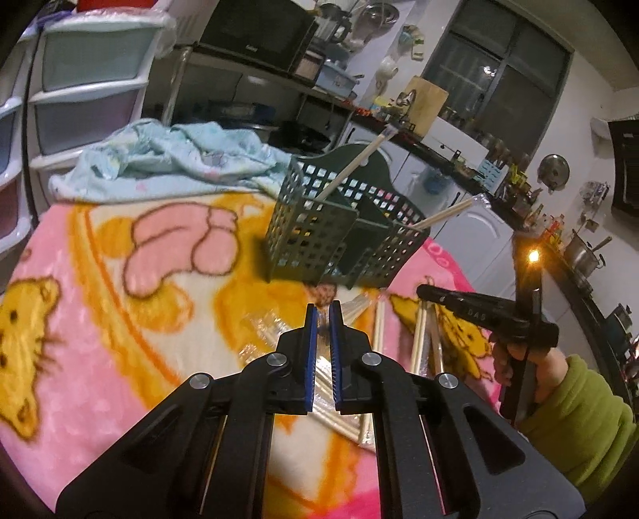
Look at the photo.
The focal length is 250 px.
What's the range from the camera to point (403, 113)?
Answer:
It's about 1.535 meters away.
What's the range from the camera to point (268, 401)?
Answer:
It's about 0.060 meters away.
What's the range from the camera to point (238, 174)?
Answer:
It's about 0.375 meters away.
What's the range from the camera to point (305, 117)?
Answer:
It's about 1.493 meters away.
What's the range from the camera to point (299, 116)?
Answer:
It's about 1.500 meters away.
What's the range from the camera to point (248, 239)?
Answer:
It's about 0.305 meters away.
